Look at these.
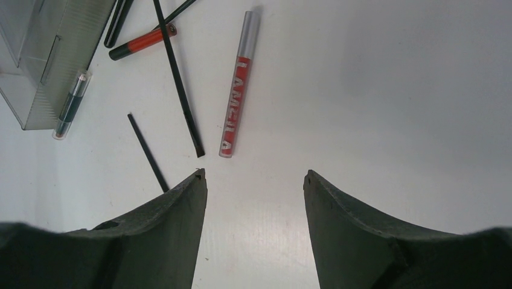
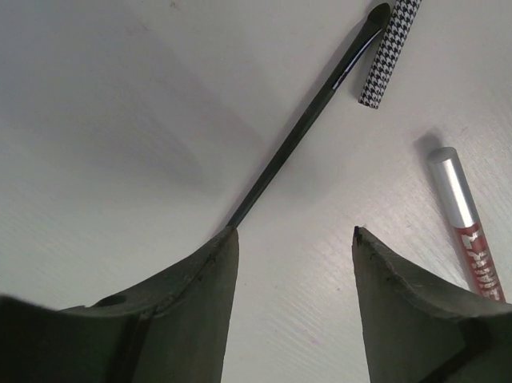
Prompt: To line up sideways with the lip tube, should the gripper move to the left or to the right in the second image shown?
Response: right

